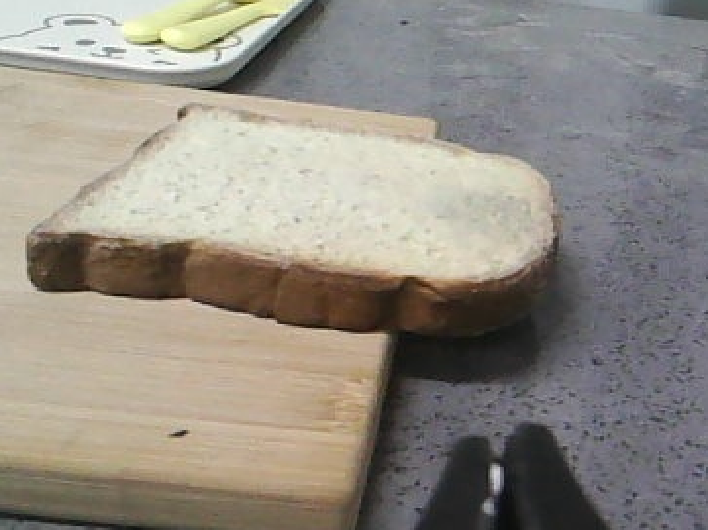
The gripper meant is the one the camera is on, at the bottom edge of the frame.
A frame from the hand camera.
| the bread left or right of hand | left |
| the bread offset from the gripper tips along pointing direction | 6 inches |
